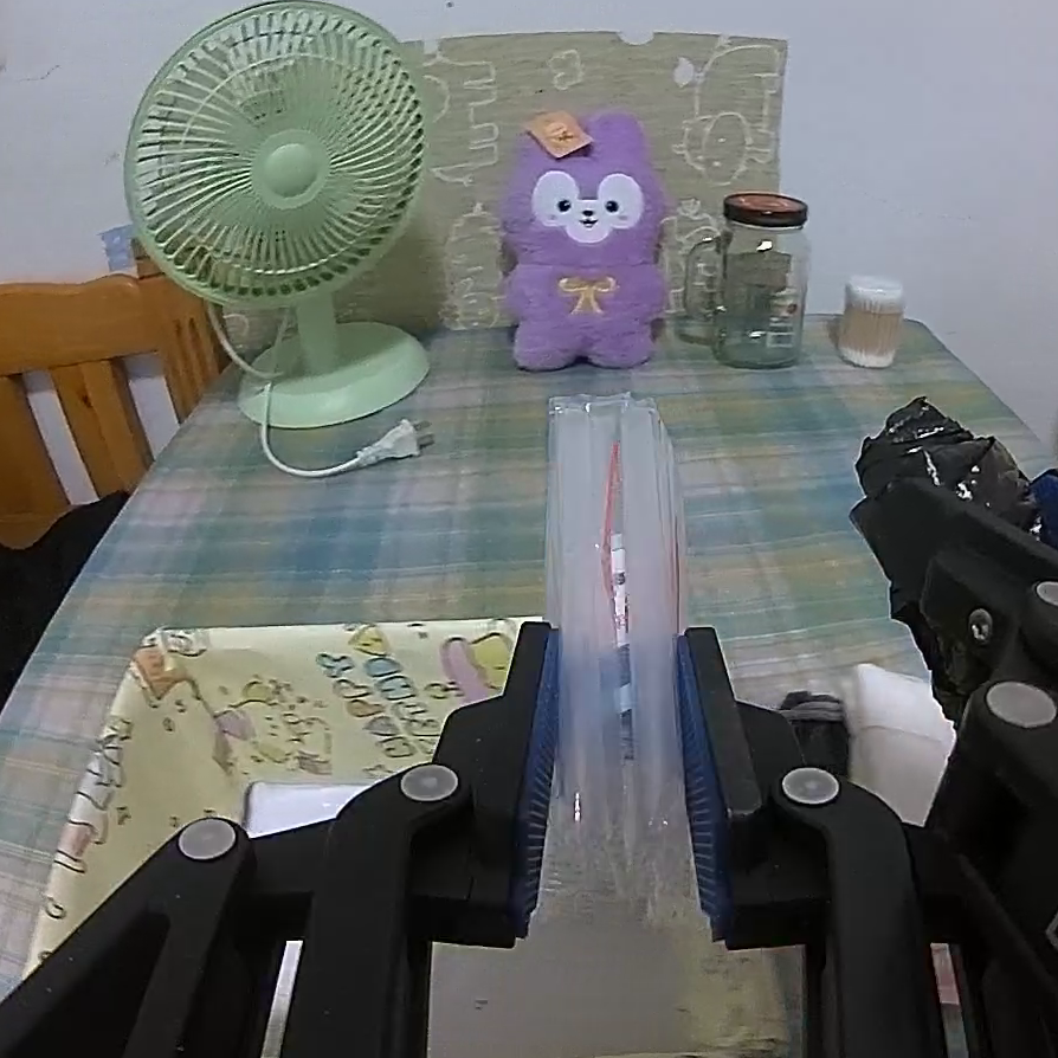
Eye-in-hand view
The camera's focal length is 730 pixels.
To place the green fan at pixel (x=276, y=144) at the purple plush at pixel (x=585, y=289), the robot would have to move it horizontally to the right in the image.
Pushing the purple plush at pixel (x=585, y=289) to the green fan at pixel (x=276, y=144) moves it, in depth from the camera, closer
